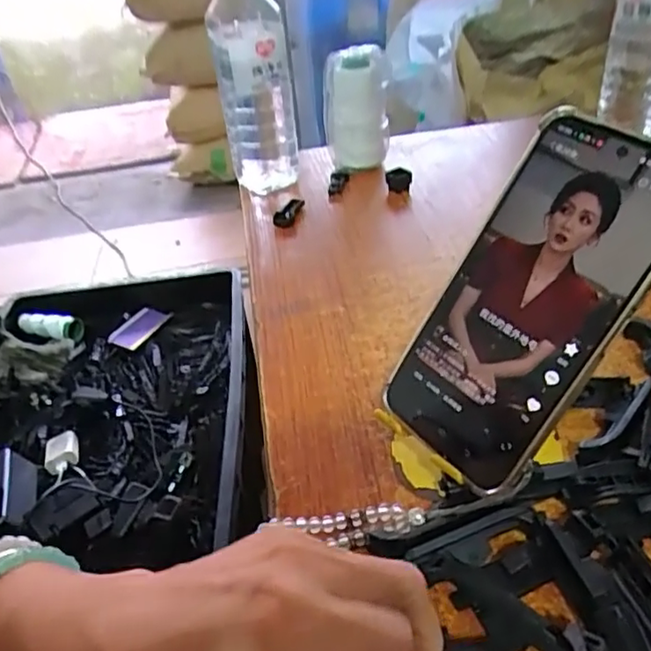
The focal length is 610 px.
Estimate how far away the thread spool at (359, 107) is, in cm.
62.4
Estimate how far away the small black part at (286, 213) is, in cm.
57.0
